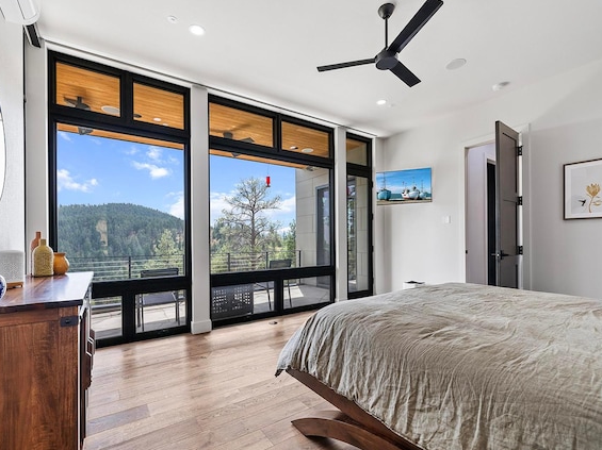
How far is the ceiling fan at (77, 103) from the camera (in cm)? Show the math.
Opposite edges: (64, 101), (90, 106)
Real size ≈ 26.4 cm
Size in pixels = √((90 - 64)² + (106 - 101)²) = 26 px
Focal length ≈ 300 px
Depth = focal length · real size / size in pixels = 300 · 26.4 / 26 = 304.6 cm
